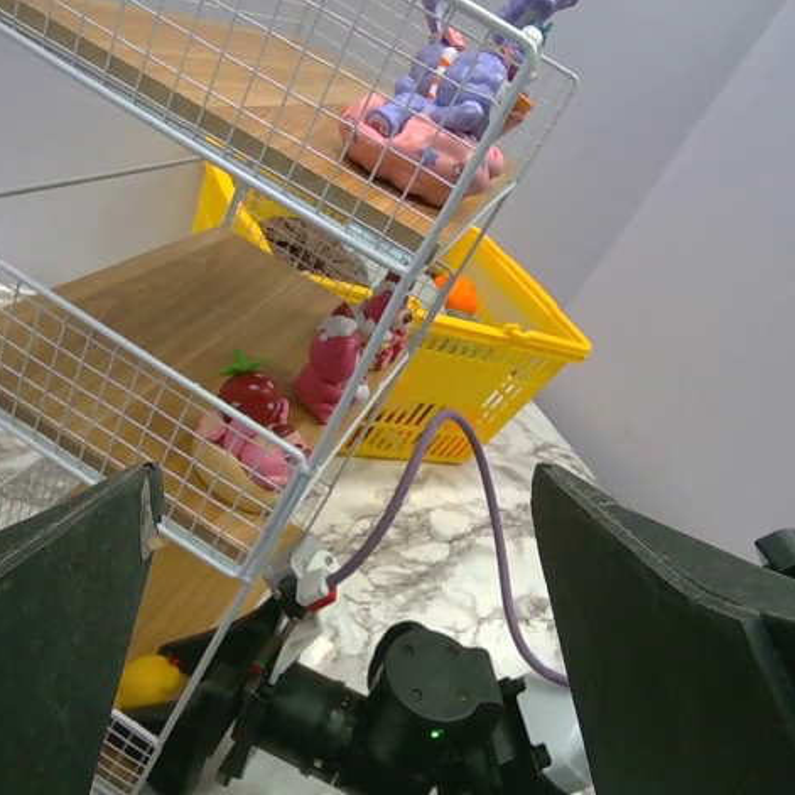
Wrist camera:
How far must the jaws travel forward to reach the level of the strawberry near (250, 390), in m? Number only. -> 0.125
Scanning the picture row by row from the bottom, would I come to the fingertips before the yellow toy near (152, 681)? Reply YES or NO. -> NO
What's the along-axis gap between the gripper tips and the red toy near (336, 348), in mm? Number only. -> 189
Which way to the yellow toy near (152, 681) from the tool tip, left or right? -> left
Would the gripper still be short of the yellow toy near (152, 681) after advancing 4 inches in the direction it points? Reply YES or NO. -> NO
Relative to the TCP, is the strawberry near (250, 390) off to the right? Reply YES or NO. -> NO
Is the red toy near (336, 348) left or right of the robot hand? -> left
